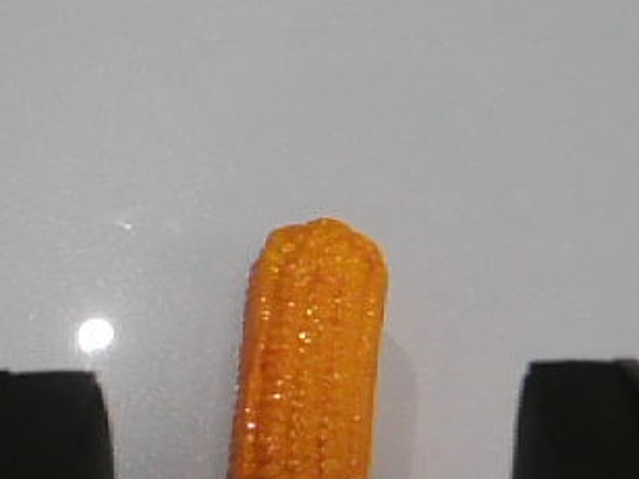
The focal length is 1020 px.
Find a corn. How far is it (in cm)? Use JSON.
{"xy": [301, 442], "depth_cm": 28.8}
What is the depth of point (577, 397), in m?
0.10
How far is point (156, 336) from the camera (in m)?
0.35
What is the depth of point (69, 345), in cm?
35.2
